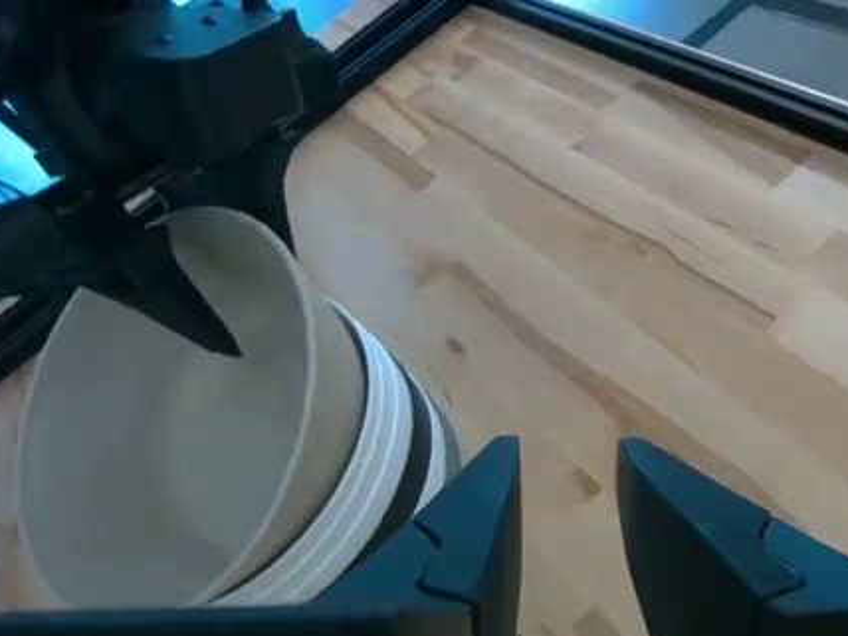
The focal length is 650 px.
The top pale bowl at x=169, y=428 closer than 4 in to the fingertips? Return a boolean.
false

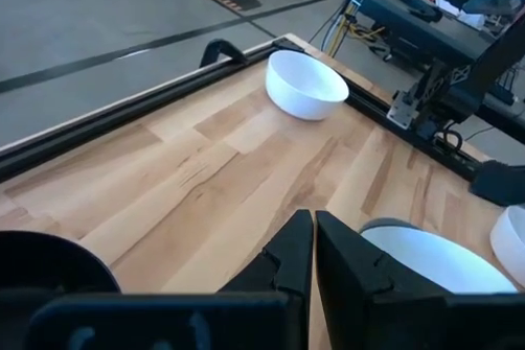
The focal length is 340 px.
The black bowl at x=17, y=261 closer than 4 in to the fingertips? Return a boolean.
false

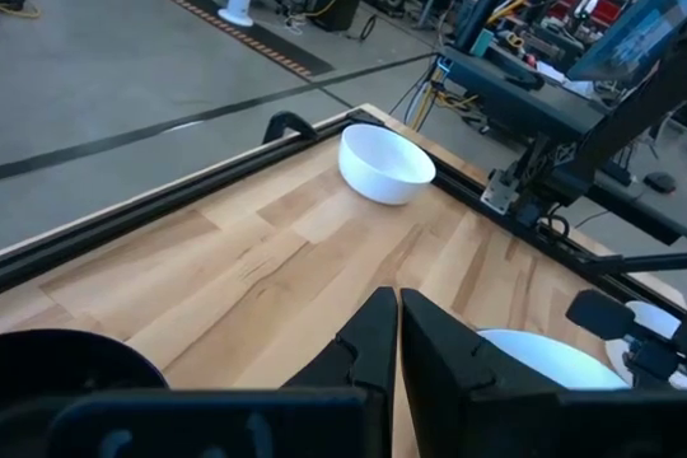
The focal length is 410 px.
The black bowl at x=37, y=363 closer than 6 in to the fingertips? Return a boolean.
false

